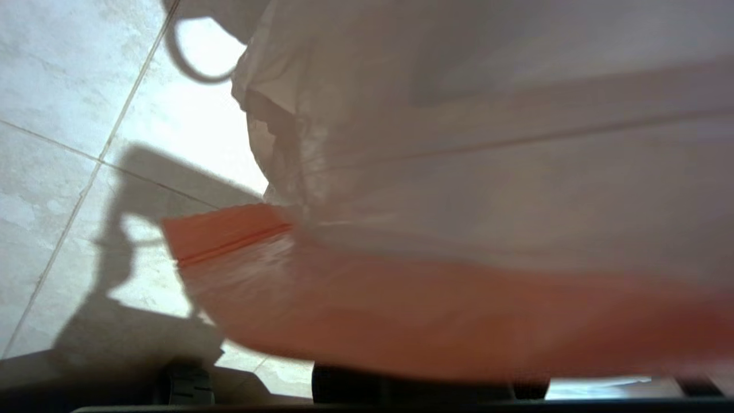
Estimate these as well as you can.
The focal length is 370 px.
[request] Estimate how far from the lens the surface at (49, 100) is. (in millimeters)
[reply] 293 mm
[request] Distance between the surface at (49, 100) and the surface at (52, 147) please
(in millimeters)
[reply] 44 mm
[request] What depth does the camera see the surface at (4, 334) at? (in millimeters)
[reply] 425 mm
